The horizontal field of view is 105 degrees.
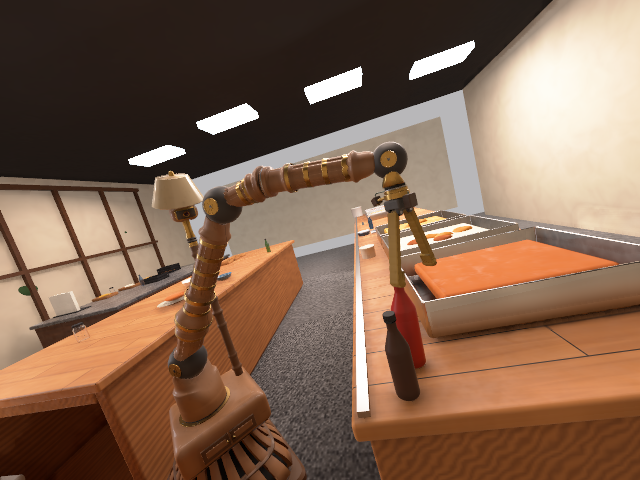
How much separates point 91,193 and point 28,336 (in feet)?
9.487

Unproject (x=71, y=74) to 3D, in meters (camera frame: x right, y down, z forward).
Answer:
(-2.349, -1.565, 2.309)

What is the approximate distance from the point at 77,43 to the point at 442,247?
3207 millimetres

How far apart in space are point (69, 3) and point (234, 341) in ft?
9.156

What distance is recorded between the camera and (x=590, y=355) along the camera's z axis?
0.583 metres

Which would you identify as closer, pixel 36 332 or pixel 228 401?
pixel 228 401

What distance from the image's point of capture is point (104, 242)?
5228mm

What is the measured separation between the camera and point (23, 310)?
3.806 meters

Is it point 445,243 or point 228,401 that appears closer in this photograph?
point 228,401

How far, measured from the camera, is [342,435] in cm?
153.0

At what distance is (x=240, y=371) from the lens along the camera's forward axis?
1224mm

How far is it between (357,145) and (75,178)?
7885mm

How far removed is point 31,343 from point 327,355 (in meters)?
4.807

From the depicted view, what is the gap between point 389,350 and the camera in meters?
0.587

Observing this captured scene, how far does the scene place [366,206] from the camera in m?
9.422

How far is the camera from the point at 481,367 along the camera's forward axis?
2.082ft

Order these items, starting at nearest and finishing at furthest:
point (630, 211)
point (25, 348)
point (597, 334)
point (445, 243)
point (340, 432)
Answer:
point (597, 334), point (445, 243), point (340, 432), point (630, 211), point (25, 348)

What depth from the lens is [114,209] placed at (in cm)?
562.0

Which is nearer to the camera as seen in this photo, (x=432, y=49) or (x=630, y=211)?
(x=630, y=211)

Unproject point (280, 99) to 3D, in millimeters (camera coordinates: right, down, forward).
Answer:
(-640, -2278, 3960)

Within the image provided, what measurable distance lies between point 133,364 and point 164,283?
3.240 metres

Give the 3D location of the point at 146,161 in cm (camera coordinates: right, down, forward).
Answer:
(-338.4, -153.1, 476.3)

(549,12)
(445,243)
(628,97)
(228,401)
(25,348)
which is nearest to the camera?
(228,401)
